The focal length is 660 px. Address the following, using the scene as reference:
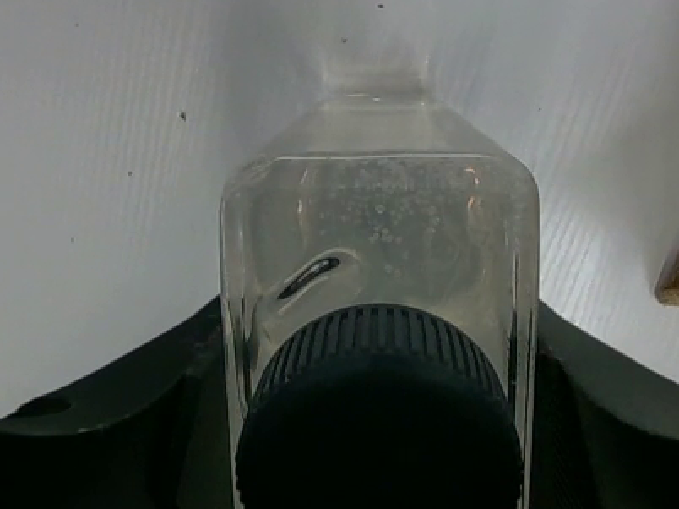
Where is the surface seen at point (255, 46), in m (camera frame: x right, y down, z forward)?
(-0.030, -0.076, 0.236)

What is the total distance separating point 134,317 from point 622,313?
7.84 inches

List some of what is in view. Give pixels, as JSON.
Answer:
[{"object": "clear bottle", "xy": [379, 224]}]

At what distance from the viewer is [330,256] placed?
9.1 centimetres

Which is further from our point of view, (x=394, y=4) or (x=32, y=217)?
(x=32, y=217)

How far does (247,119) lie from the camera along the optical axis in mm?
245

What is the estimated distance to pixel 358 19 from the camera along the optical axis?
23.2 cm

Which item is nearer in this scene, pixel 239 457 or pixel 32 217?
pixel 239 457

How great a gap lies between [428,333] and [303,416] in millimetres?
19

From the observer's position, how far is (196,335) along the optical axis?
0.106 m

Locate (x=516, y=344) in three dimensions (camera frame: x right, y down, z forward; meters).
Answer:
(0.028, 0.014, 0.104)

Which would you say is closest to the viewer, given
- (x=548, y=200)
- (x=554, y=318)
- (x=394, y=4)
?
(x=554, y=318)

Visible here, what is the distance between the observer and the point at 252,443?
0.082 m

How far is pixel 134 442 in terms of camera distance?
0.067 m

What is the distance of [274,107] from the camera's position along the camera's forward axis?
24.3cm

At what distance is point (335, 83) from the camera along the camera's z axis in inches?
9.44

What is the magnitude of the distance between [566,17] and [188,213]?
16.0cm

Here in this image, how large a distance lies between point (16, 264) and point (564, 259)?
0.714 feet
